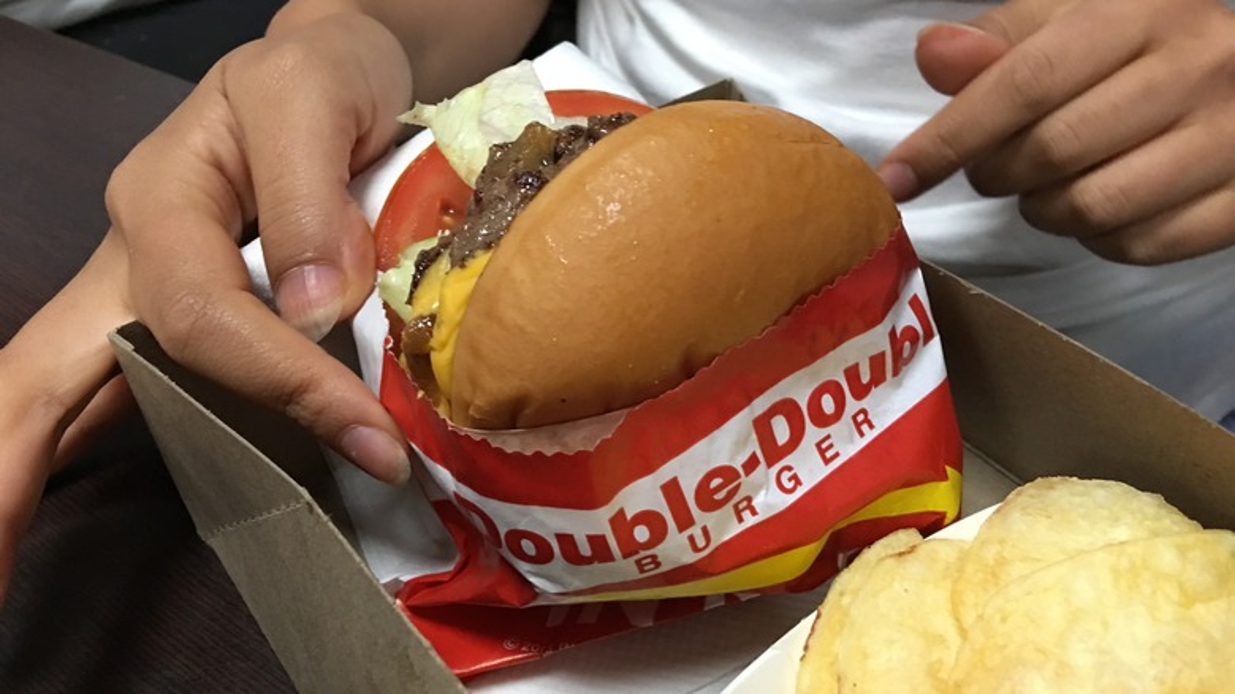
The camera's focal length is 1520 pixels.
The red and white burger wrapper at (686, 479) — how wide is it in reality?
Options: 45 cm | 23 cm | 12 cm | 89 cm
12 cm
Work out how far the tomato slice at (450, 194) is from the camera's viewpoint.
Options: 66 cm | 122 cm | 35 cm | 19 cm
35 cm
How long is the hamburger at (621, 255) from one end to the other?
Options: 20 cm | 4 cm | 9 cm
9 cm
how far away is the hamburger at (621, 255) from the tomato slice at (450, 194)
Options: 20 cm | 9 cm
9 cm
